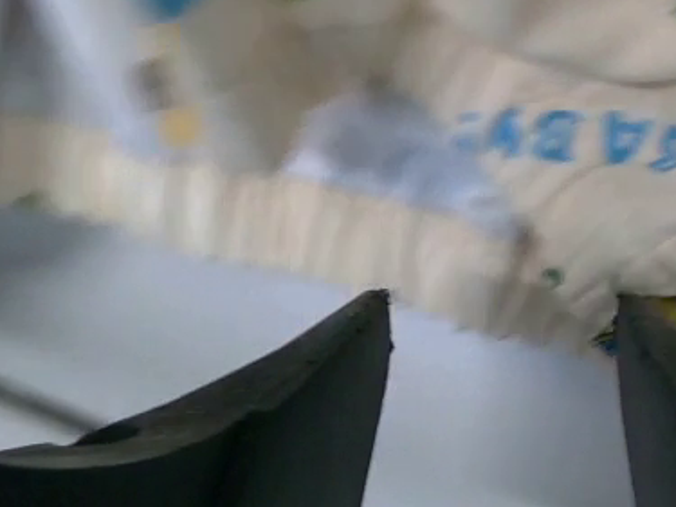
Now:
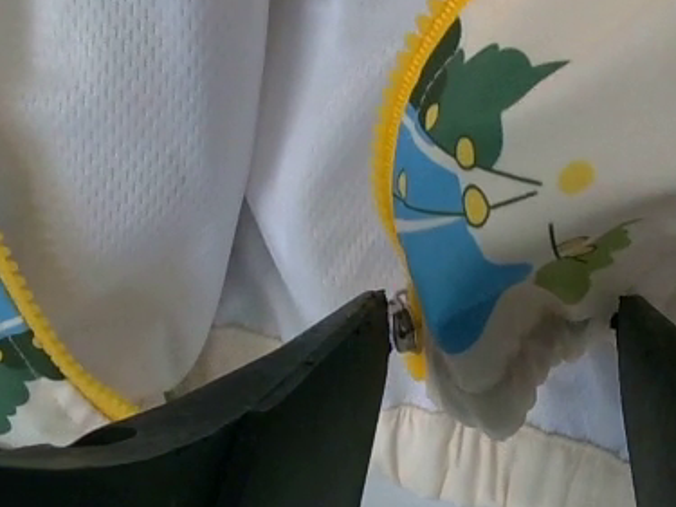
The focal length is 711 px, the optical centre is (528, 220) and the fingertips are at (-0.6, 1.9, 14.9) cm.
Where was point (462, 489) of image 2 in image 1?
[243, 244]
